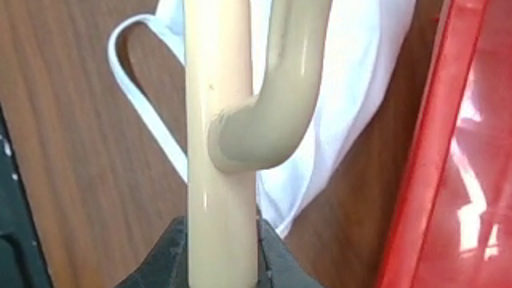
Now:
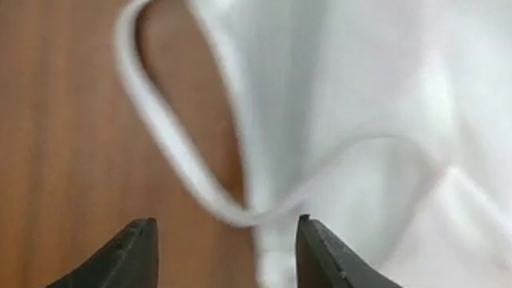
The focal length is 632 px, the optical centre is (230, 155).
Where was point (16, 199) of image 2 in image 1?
[30, 130]
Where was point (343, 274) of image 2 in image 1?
on the gripper
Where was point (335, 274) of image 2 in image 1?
on the gripper
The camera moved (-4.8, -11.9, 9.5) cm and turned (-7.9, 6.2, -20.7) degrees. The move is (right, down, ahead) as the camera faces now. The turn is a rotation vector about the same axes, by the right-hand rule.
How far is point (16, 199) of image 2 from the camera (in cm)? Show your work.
Same point in image 1: (30, 130)
Lens distortion: small
Corrected for the turn = (30, 130) rotated by (7.9, -6.2, 20.7) degrees = (-13, -46)
Parallax in y = -46 − 199 = -245 px
Pixels from centre = -46 − 155 = -201 px
Depth = (focal length × move down − pixels from centre × move ahead) ÷ parallax = (632 × (-11.9) − (-201) × 9.5) ÷ (-245) = (-7520.8 − (-1909.5)) ÷ (-245) = -5611.3 ÷ (-245) = 22.9 cm
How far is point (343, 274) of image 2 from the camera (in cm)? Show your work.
Same point in image 1: it moves with the camera, so can't triangulate
Depth by eye ≈ 10.5 cm
